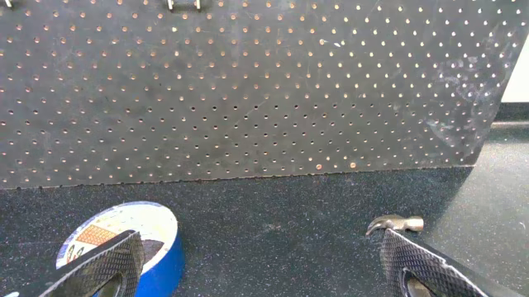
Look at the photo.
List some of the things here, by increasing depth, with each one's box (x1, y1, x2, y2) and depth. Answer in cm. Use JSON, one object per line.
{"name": "blue tape roll", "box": [56, 201, 184, 297], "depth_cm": 27.1}
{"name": "black pegboard", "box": [0, 0, 529, 188], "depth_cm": 31.3}

